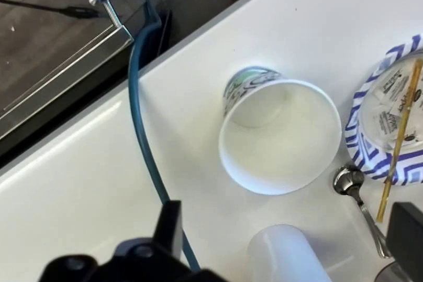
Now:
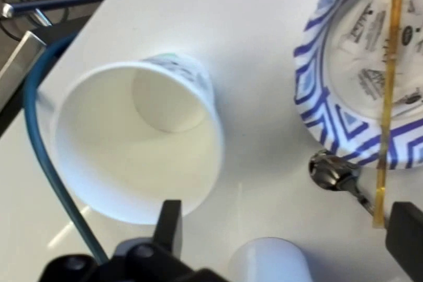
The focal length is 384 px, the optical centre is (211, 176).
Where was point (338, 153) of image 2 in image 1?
[362, 168]
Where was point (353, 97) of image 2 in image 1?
[372, 129]
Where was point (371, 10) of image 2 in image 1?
[400, 74]
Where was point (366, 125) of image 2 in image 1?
[377, 150]
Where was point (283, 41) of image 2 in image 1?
[337, 82]
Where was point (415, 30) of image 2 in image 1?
[422, 93]
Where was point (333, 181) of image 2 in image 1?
[345, 188]
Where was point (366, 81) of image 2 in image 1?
[384, 120]
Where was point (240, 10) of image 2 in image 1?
[314, 54]
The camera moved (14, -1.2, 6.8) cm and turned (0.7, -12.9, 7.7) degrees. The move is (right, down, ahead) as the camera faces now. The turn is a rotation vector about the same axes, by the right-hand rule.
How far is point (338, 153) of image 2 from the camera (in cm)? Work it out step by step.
In image 1: (362, 168)
Lens distortion: small
Without the rotation = (362, 168) rotated by (-0.7, 12.9, -7.7) degrees = (471, 143)
Disparity in x = 471 - 338 = 133 px
Pixels from centre = 471 - 211 = 260 px
Depth = (focal length * move right - pixels from centre * move ahead) / disparity = (384 * 14 - 260 * 6.8) / 133 = (5376 - 1768) / 133 = 3608 / 133 = 27.1 cm
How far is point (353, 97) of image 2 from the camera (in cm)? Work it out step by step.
In image 1: (372, 129)
Lens distortion: small
Without the rotation = (372, 129) rotated by (-0.7, 12.9, -7.7) degrees = (477, 98)
Disparity in x = 477 - 353 = 124 px
Pixels from centre = 477 - 211 = 266 px
Depth = (focal length * move right - pixels from centre * move ahead) / disparity = (384 * 14 - 266 * 6.8) / 124 = (5376 - 1808.8) / 124 = 3567.2 / 124 = 28.8 cm
